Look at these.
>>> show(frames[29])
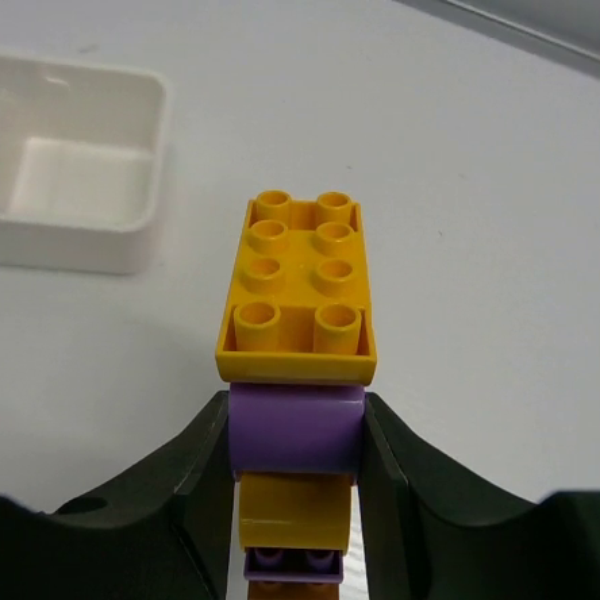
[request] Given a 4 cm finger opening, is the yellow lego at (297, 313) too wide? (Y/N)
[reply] N
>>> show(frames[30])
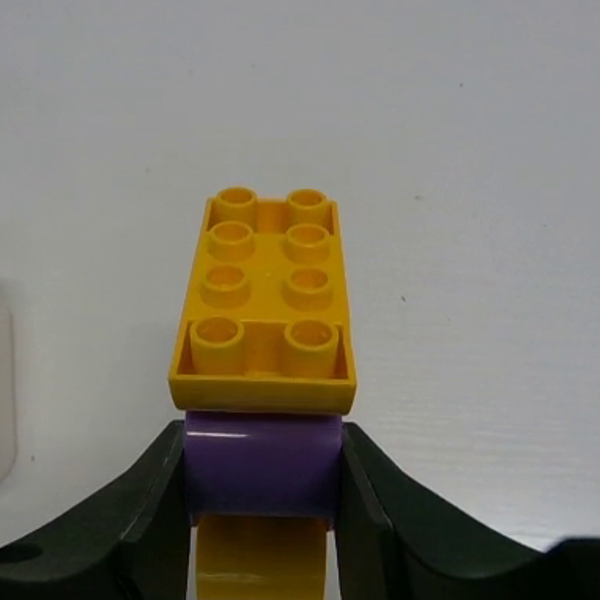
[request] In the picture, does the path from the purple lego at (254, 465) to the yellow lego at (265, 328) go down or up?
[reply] Up
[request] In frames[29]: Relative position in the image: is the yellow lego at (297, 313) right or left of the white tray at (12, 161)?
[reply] Right
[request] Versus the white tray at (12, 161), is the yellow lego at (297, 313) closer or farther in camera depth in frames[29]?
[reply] Closer
